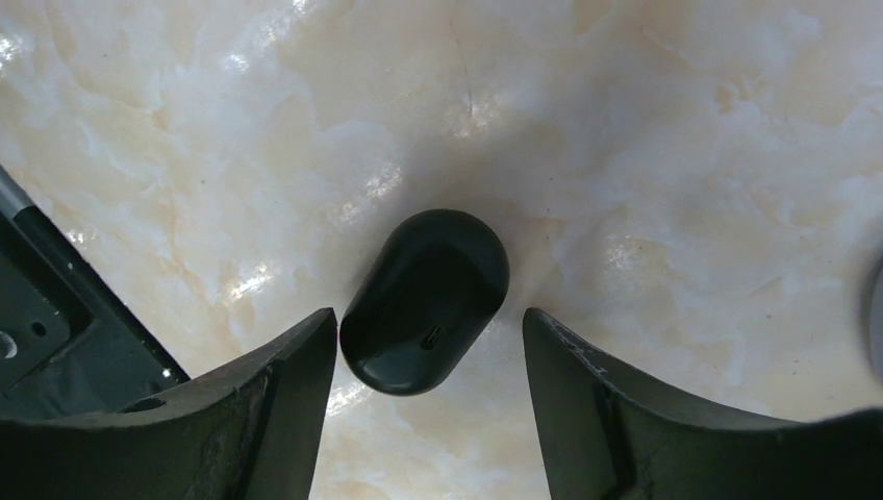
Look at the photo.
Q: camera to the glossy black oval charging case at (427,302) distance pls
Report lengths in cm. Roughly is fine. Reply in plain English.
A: It's 13cm away.
